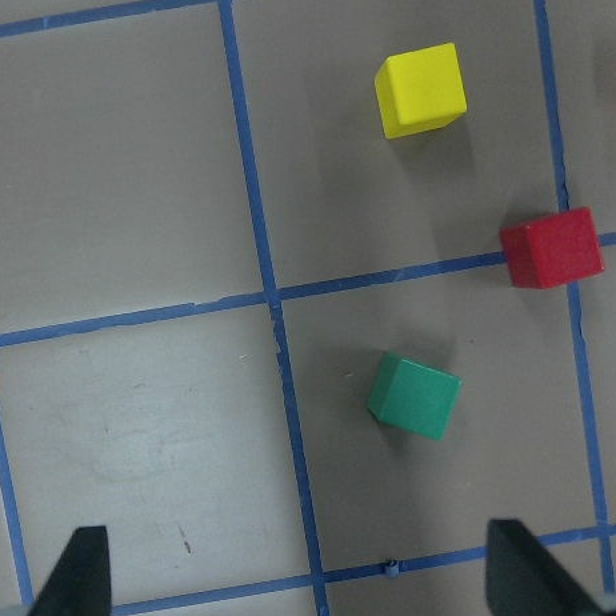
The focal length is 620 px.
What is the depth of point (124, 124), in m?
0.484
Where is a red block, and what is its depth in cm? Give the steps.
Pixel: (551, 251)
Endpoints: (543, 217), (561, 282)
Apparent span = sqrt((561 - 543)^2 + (282 - 217)^2) = 67 px
Actual span ≈ 4.9 cm
Distance from the camera = focal length * actual span / apparent span = 620 * 4.9 / 67 = 45.3 cm
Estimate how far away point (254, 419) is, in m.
0.501
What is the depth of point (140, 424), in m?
0.501
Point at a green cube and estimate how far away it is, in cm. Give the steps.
Pixel: (415, 395)
Endpoints: (403, 428), (424, 365)
Apparent span = sqrt((424 - 403)^2 + (428 - 365)^2) = 66 px
Actual span ≈ 4.8 cm
Distance from the camera = focal length * actual span / apparent span = 620 * 4.8 / 66 = 45.1 cm
